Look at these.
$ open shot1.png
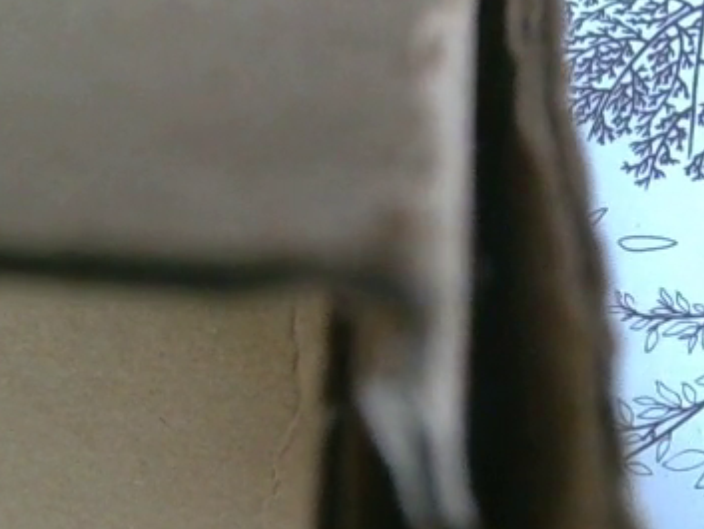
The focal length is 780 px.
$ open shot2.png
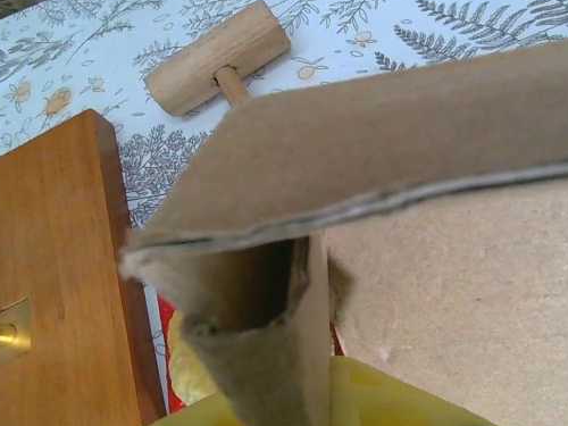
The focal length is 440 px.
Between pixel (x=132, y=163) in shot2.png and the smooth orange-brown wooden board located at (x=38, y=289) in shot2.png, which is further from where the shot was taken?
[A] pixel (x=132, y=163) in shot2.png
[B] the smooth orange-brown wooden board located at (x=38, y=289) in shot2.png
A
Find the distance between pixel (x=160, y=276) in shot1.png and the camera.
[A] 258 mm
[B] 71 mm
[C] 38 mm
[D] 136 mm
D
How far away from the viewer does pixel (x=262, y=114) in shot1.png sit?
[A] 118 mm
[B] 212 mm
A
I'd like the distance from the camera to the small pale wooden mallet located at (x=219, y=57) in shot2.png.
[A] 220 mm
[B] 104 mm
A
